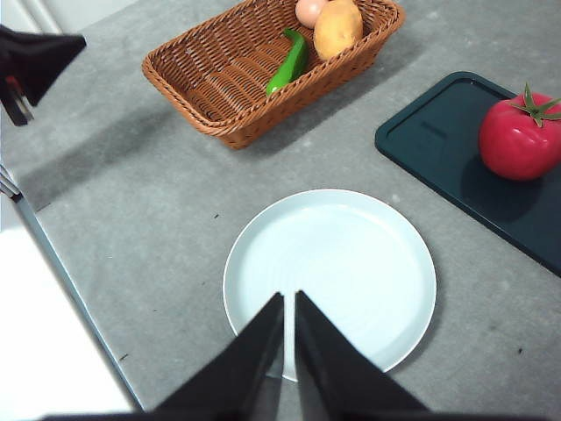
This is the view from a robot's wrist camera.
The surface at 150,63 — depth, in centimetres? The surface at 150,63 sits about 48.6 centimetres away.
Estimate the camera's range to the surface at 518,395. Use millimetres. Looks like 295 millimetres.
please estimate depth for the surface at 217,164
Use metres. It's 0.465 metres away.
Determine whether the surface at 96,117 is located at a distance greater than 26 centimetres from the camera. Yes.
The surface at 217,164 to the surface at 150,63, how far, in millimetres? Somewhere around 153 millimetres.
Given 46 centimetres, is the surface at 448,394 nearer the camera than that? Yes.
